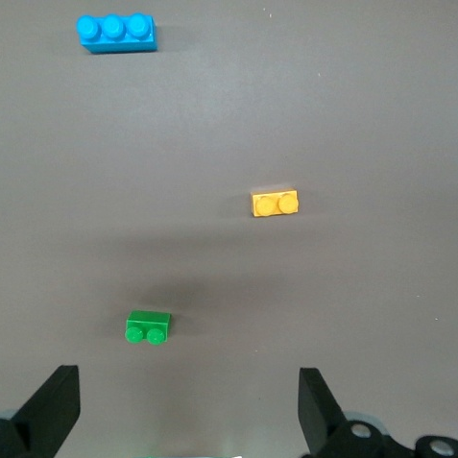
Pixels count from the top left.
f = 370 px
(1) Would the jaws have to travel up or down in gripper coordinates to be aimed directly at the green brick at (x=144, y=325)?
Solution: Down.
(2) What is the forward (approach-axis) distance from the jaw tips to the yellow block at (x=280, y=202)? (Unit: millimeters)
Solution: 363 mm.
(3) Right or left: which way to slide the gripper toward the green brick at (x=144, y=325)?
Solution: Left.
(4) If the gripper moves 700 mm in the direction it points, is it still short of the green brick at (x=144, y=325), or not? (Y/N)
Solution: N.
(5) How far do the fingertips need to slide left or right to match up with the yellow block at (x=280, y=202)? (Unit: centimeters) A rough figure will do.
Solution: 10 cm right.
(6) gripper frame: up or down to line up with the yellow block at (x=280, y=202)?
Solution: Up.
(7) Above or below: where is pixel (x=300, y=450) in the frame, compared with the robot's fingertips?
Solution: Below.
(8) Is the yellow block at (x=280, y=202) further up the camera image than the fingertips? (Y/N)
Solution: Y.
